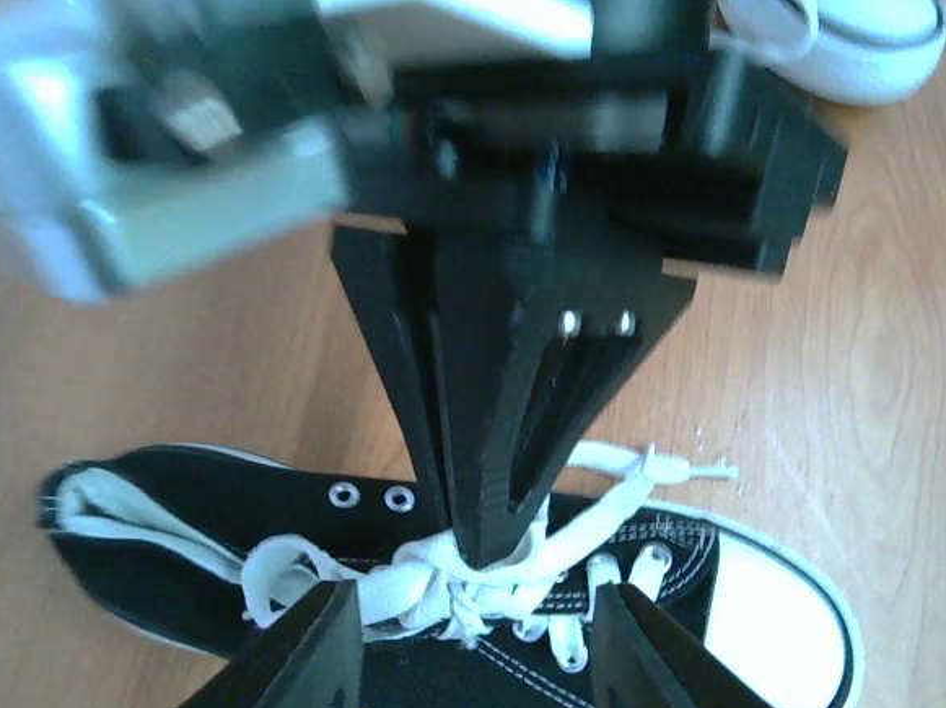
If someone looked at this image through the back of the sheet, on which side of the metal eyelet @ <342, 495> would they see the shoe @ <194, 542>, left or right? Right.
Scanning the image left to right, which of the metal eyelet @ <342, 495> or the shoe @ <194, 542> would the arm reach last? The metal eyelet.
